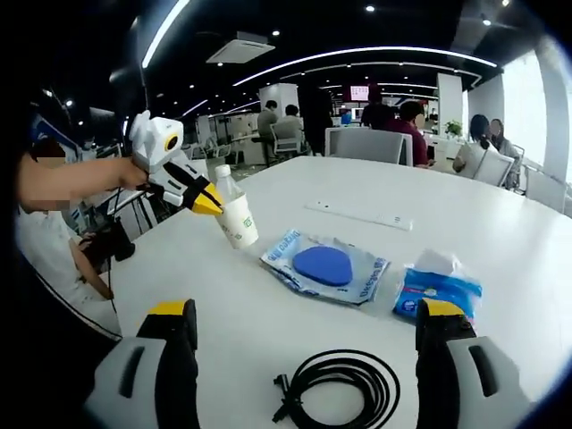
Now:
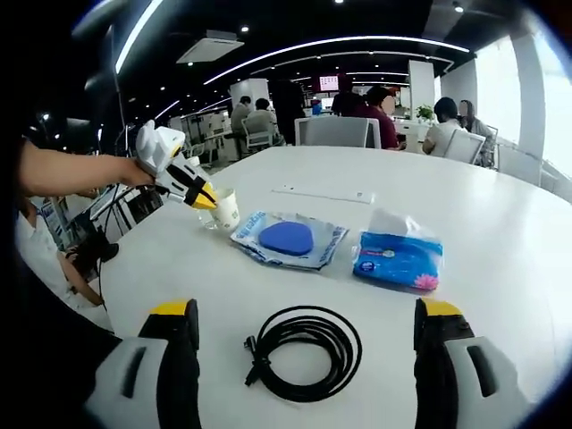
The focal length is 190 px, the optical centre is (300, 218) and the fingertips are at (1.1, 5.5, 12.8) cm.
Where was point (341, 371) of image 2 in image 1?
[373, 412]
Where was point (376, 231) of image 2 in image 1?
[422, 269]
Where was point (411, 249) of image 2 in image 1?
[452, 289]
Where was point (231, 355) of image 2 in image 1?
[259, 390]
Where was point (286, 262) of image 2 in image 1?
[323, 293]
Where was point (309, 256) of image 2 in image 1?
[348, 288]
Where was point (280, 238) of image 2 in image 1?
[316, 264]
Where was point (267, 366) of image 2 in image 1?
[299, 407]
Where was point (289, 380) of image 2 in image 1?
[319, 419]
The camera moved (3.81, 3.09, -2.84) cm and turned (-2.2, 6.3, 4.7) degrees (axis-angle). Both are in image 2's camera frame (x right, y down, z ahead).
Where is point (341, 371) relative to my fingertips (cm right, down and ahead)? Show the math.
Match in image 1: (373, 412)
Lens distortion: too large to triangulate
Estimated depth ≈ 15.4 cm
Right of the camera ≈ 4.4 cm
Down from the camera ≈ 16.9 cm
Offset = (right, down, depth) − fingertips = (4.4, 16.9, 15.4) − (1.1, 5.5, 12.8) = (3.3, 11.4, 2.6) cm
Between the fingers? no
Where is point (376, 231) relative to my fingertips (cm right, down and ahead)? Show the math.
Match in image 1: (422, 269)
Lens distortion: too large to triangulate
Estimated depth ≈ 27.2 cm
Right of the camera ≈ 11.5 cm
Down from the camera ≈ 2.0 cm
Offset = (right, down, depth) − fingertips = (11.5, 2.0, 27.2) − (1.1, 5.5, 12.8) = (10.4, -3.5, 14.4) cm
Between the fingers? no
